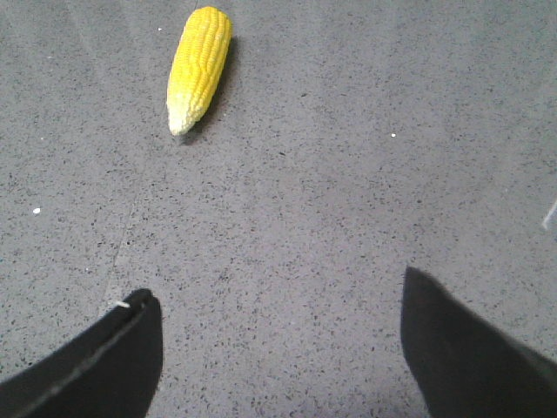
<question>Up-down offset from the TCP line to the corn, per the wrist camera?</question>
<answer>5.3 cm up.</answer>
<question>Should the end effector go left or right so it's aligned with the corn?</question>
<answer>Left, as far as I can tell.</answer>
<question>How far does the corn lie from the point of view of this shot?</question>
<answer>Roughly 42.3 cm.</answer>
